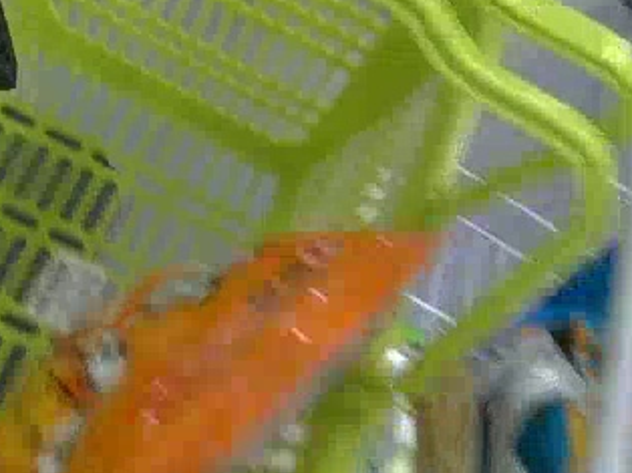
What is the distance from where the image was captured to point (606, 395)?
0.247 m

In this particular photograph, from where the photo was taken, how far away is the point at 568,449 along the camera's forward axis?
41.6cm

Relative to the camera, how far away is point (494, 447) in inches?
17.68

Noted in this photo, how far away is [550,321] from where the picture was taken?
482mm

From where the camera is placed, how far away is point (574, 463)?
0.411 metres
